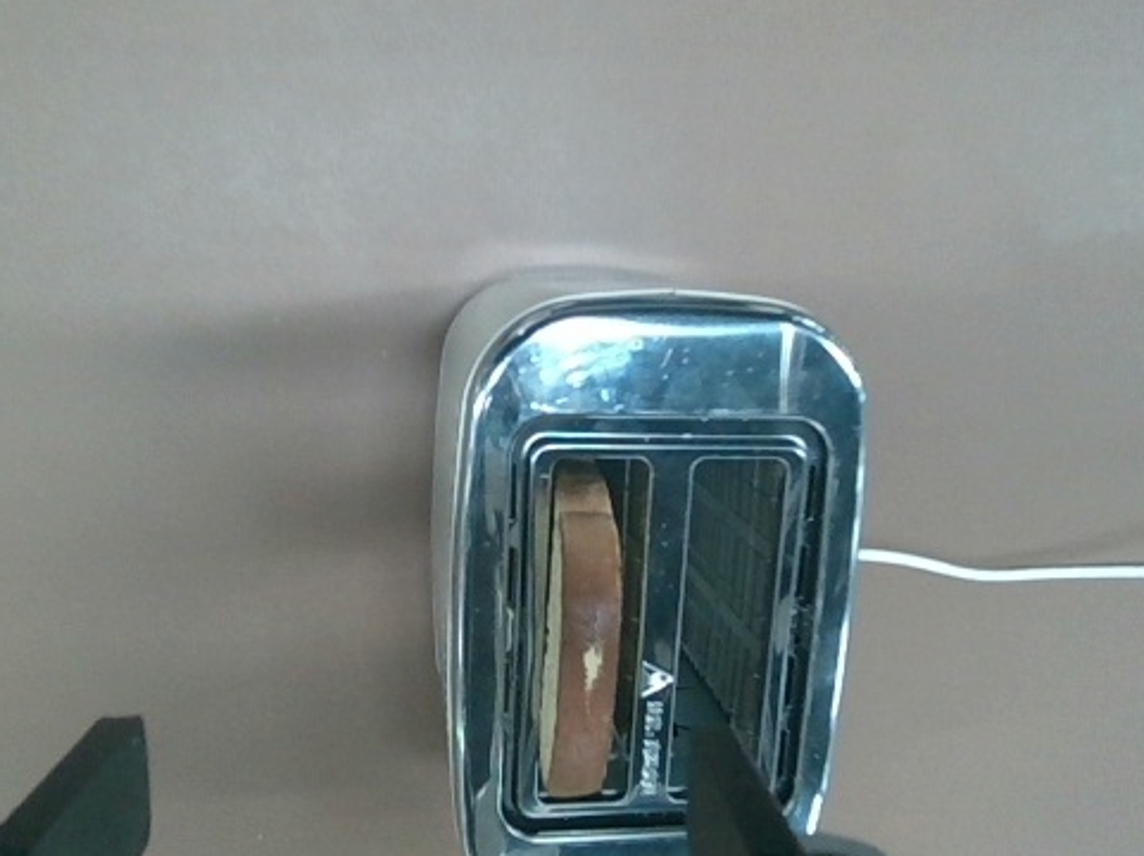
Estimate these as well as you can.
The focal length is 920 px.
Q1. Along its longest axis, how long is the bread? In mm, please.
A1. 117 millimetres

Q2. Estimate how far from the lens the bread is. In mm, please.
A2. 306 millimetres

